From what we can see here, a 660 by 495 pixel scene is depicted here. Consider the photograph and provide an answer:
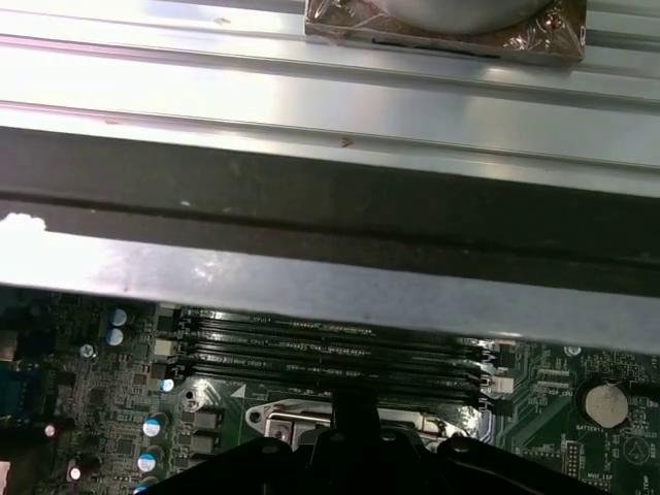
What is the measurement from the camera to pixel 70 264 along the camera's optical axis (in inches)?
1.88

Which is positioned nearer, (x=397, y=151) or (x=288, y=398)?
(x=288, y=398)

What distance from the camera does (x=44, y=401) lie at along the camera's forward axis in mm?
188

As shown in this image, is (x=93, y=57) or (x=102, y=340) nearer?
(x=102, y=340)

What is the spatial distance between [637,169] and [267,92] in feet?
0.71

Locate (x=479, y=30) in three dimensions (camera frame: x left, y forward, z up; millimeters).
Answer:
(-84, 226, 124)

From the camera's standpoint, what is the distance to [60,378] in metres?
0.19

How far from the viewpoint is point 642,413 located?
0.19 m

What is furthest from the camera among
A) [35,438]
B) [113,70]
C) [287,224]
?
[113,70]

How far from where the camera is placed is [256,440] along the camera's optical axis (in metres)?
0.11

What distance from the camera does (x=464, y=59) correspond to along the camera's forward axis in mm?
236

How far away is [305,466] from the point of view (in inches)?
3.77

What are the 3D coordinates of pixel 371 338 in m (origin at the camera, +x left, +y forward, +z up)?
(-0.021, 0.192, -0.040)

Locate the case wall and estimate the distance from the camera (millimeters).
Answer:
(330, 278), 48 millimeters

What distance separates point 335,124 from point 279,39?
0.06 m

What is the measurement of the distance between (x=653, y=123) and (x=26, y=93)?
0.36m

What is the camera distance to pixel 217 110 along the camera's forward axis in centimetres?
23.2

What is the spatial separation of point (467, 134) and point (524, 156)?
1.36 inches
